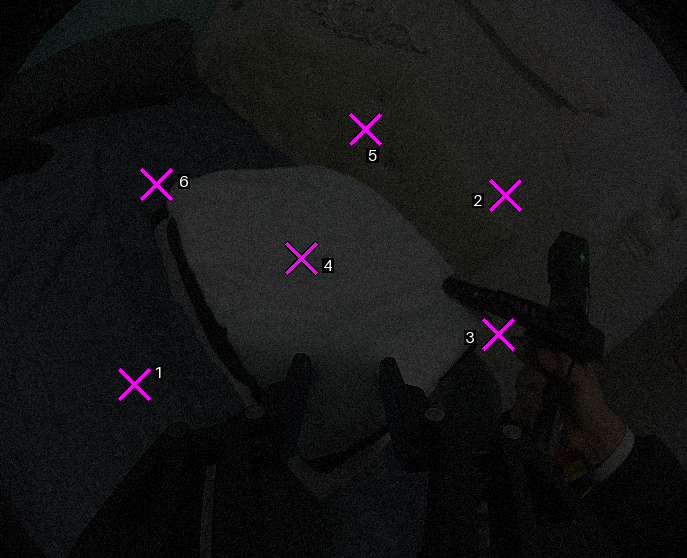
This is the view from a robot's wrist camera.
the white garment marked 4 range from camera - 21.3 cm
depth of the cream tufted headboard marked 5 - 44.2 cm
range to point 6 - 36.6 cm
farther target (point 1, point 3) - point 3
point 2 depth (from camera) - 35.8 cm
